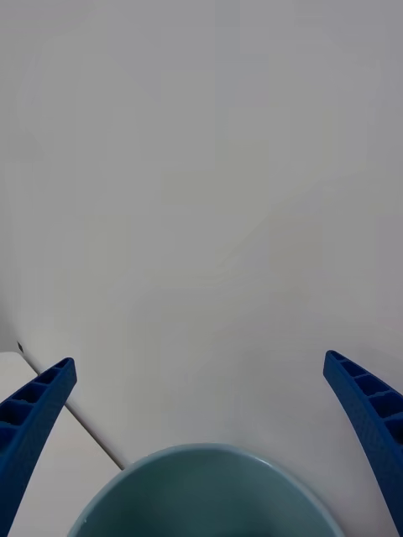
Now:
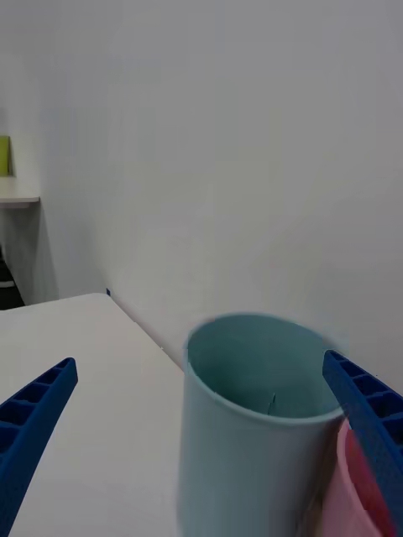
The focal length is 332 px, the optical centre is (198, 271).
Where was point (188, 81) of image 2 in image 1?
[47, 67]
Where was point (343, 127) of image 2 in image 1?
[292, 139]
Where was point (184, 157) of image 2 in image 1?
[63, 182]
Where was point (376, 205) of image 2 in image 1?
[366, 283]
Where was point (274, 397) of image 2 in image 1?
out of view
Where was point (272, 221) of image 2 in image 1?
[195, 288]
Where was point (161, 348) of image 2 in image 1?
[89, 423]
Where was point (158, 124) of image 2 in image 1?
[25, 134]
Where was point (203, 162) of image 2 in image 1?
[88, 190]
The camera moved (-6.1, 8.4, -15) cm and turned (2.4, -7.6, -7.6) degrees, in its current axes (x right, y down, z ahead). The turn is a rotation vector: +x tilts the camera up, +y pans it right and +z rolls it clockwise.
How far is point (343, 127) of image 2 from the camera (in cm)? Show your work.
Match in image 1: (292, 139)
Lens distortion: small
Corrected for the turn = (292, 139) rotated by (-2.4, 7.6, 7.6) degrees = (356, 165)
Parallax in y = 165 − 127 = 38 px
Pixels from centre = 165 − 271 = -106 px
Depth = (focal length × move down − pixels from centre × move ahead) ÷ parallax = (332 × 8.4 − (-106) × (-15)) ÷ 38 = (2788.8 − 1590) ÷ 38 = 1198.8 ÷ 38 = 31.5 cm
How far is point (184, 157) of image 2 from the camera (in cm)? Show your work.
Match in image 1: (63, 182)
Lens distortion: small
Corrected for the turn = (63, 182) rotated by (-2.4, 7.6, 7.6) degrees = (124, 187)
Parallax in x = 124 − 184 = -60 px
Pixels from centre = 124 − 198 = -74 px
Depth = (focal length × move right − pixels from centre × move ahead) ÷ parallax = (332 × (-6.1) − (-74) × (-15)) ÷ (-60) = (-2025.2 − 1110) ÷ (-60) = -3135.2 ÷ (-60) = 52.3 cm
